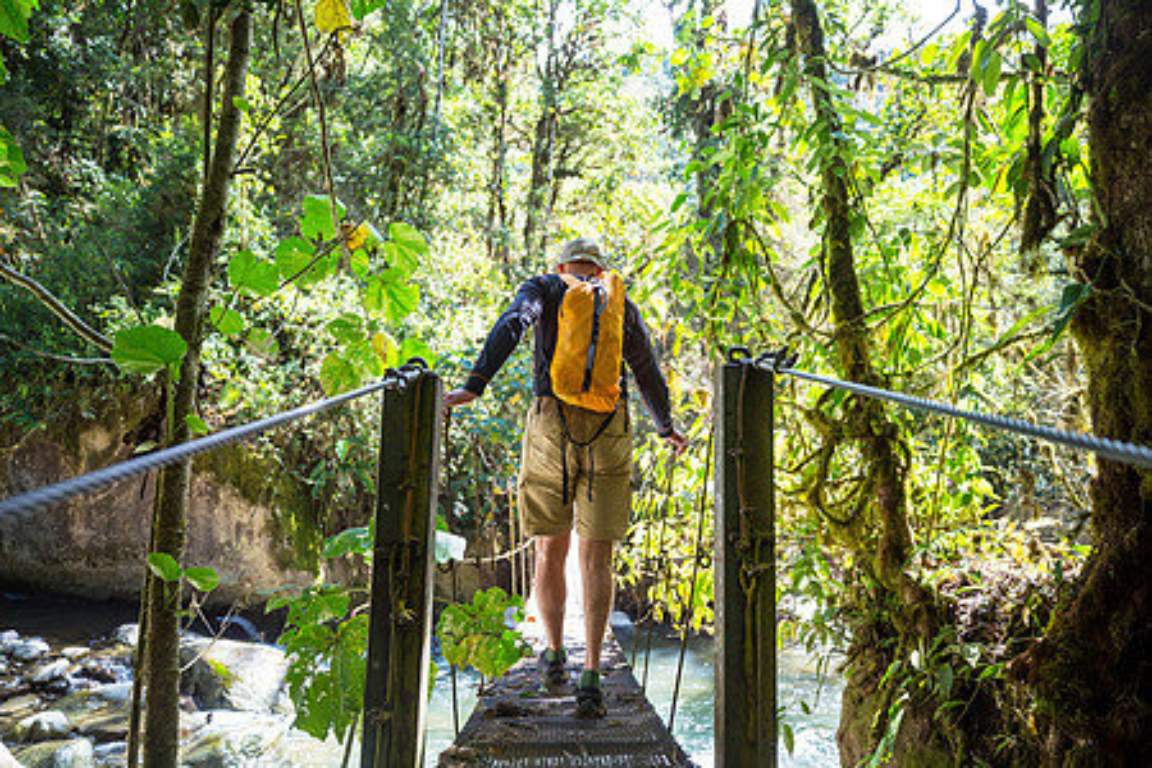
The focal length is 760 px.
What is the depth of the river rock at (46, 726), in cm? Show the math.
Endpoints: (14, 730), (69, 722)
True size ~ 29.9 cm
Size in pixels = sqrt((69 - 14)**2 + (730 - 722)**2) = 56 px
Distance from the camera = focal length * true size / size in pixels = 760 * 29.9 / 56 = 405.8 cm
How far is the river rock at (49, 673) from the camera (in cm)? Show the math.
Endpoints: (31, 677), (71, 665)
True size ~ 26.6 cm
Size in pixels = sqrt((71 - 31)**2 + (677 - 665)**2) = 42 px
Distance from the camera = focal length * true size / size in pixels = 760 * 26.6 / 42 = 481.3 cm
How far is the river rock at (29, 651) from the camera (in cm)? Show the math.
Endpoints: (9, 654), (49, 645)
True size ~ 27.8 cm
Size in pixels = sqrt((49 - 9)**2 + (654 - 645)**2) = 41 px
Distance from the camera = focal length * true size / size in pixels = 760 * 27.8 / 41 = 515.3 cm
